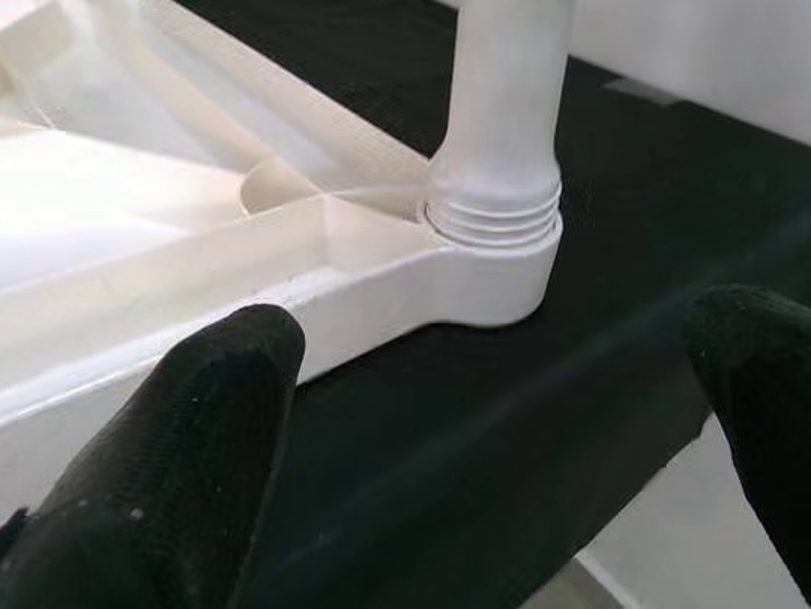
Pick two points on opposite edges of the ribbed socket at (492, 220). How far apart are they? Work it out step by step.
Physical size ≈ 4.8 cm
Edges: (432, 225), (558, 216)
Apparent size = √((558 − 432)² + (225 − 216)²) = 126 px
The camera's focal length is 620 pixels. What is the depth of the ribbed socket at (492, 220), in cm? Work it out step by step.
Distance from the camera = focal length × physical size / apparent size = 620 × 4.8 / 126 = 23.6 cm
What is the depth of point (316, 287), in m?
0.202
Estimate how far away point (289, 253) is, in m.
0.214
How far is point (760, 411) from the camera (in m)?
0.080
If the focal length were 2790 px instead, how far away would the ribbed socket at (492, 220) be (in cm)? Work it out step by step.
Distance from the camera = focal length × physical size / apparent size = 2790 × 4.8 / 126 = 106.3 cm
